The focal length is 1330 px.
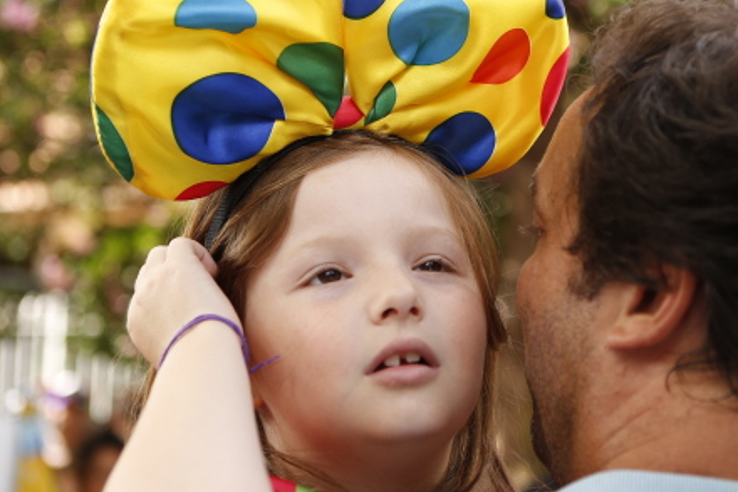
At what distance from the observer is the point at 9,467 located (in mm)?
7000

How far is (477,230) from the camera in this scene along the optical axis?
2011 mm

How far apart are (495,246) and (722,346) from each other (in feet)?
2.25

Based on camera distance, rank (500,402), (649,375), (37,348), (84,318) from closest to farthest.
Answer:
(649,375), (500,402), (84,318), (37,348)

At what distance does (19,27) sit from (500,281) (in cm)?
440

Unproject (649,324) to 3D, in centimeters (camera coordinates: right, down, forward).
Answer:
(32, 9, 149)

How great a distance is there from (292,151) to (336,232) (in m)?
0.18

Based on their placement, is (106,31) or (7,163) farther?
(7,163)

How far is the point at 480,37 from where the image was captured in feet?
6.56

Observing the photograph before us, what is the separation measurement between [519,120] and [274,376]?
1.86 feet

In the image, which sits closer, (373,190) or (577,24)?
(373,190)

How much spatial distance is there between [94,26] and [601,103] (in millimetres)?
4889

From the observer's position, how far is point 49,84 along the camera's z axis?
6.33m

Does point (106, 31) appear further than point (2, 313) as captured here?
No

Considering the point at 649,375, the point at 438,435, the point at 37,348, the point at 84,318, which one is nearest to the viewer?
the point at 649,375

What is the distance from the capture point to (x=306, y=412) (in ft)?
6.06

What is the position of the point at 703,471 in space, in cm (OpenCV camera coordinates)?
(36, 24, 145)

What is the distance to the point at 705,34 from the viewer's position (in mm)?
1548

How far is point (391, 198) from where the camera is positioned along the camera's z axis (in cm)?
191

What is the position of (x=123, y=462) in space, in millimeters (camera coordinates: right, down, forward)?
(-266, 233, 1444)

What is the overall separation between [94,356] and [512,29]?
6.08 meters

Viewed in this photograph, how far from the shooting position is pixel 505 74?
205 centimetres

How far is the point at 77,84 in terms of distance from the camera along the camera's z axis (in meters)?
6.35
